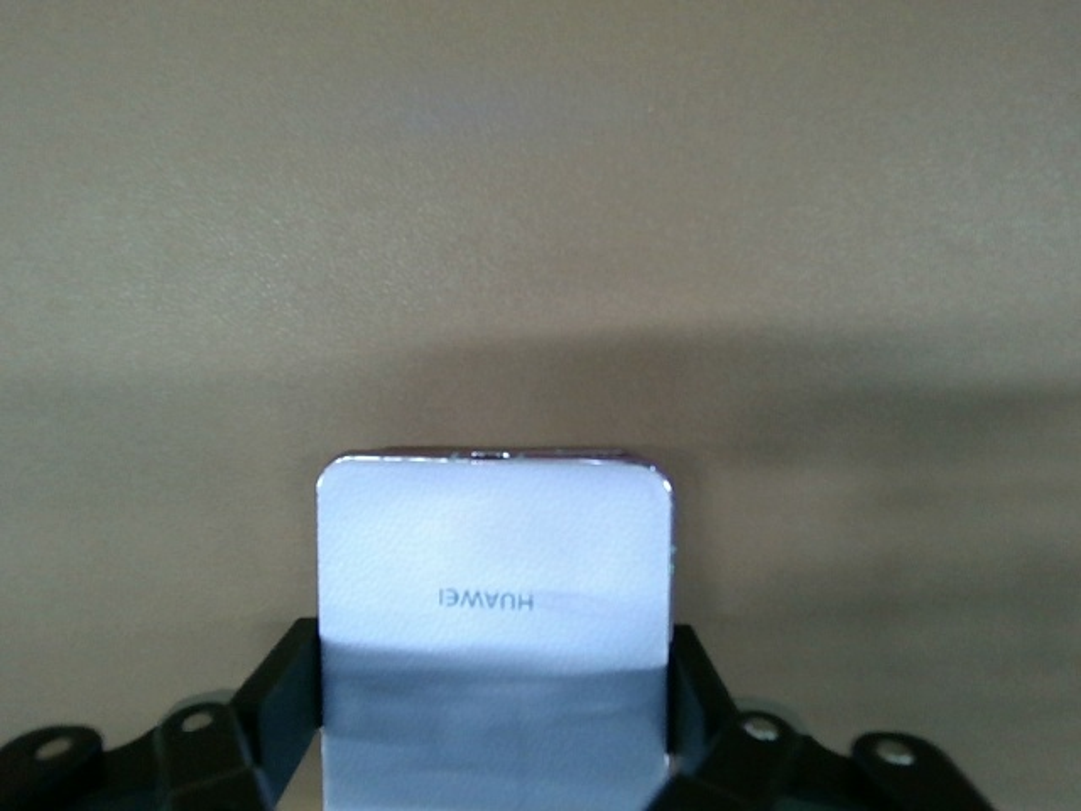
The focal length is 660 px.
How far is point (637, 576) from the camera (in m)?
0.13
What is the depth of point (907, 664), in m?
0.15
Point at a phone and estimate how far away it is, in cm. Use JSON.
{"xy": [497, 582], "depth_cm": 13.3}
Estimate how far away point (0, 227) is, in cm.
14.8
